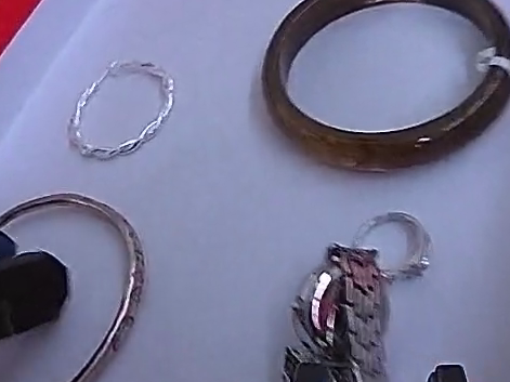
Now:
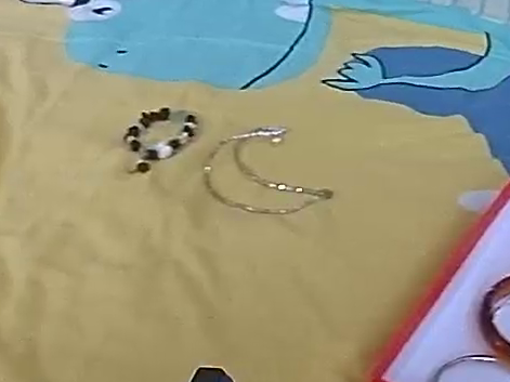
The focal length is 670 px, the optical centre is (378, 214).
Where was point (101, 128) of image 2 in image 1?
out of view
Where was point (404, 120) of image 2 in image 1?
out of view
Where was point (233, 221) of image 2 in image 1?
out of view
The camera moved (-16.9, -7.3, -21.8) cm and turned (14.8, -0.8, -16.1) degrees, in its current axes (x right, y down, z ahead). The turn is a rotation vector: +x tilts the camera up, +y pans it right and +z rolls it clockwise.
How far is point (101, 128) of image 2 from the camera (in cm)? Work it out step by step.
In image 1: out of view, so can't triangulate
Depth by eye: about 57.0 cm
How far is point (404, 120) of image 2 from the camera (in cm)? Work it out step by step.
In image 1: out of view, so can't triangulate
Depth by eye: about 59.1 cm
